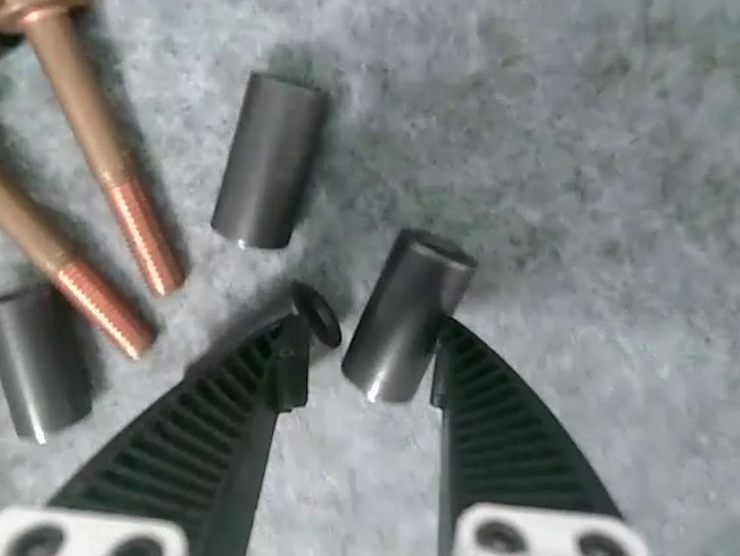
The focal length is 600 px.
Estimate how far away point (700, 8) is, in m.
0.115
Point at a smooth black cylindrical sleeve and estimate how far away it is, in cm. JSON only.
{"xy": [283, 114], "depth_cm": 11.8}
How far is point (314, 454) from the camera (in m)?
0.149
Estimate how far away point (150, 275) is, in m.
0.139
